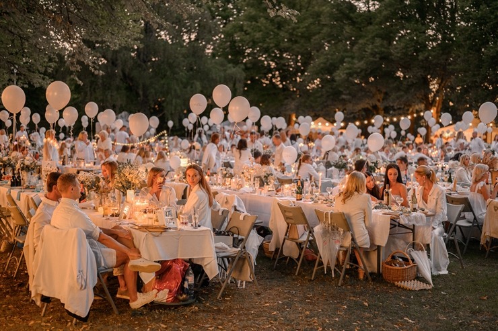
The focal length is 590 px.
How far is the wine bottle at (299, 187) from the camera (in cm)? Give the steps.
Edge pixels: (300, 178), (298, 200)
Actual size ≈ 34.3 cm
Apparent size = √((300 − 298)² + (200 − 178)²) = 22 px
Depth = focal length × actual size ÷ apparent size = 590 × 34.3 ÷ 22 = 919.9 cm
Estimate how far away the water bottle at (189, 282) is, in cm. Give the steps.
Edge pixels: (189, 263), (189, 297)
Actual size ≈ 35.6 cm
Apparent size = 297 − 263 = 34 px
Depth = focal length × actual size ÷ apparent size = 590 × 35.6 ÷ 34 = 617.8 cm
